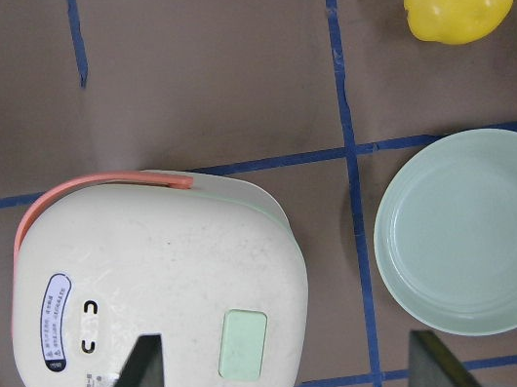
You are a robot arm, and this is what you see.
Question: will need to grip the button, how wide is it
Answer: 2.6 cm

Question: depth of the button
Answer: 27.6 cm

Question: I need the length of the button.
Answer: 4.6 cm

